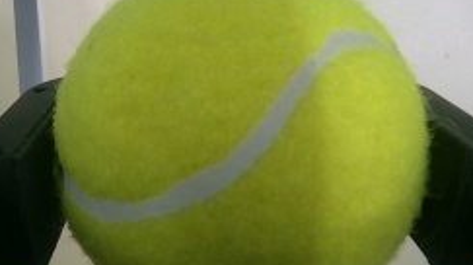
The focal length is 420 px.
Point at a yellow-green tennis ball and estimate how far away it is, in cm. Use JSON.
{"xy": [242, 133], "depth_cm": 5.6}
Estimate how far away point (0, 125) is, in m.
0.081
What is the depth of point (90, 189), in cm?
6.6
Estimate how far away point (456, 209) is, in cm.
7.7
